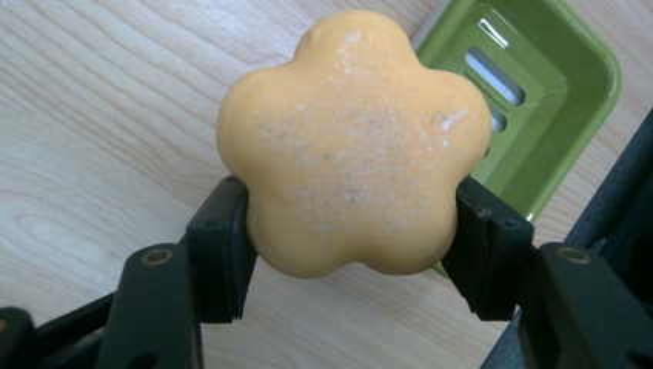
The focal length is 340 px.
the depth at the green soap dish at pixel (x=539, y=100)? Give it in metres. 0.179m
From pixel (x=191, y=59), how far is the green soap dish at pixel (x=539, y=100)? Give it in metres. 0.180m
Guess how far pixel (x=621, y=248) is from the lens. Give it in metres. 0.902m
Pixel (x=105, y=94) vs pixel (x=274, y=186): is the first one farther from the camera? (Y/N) Y
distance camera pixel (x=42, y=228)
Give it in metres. 0.151m
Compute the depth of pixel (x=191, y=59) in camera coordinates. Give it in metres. 0.154m
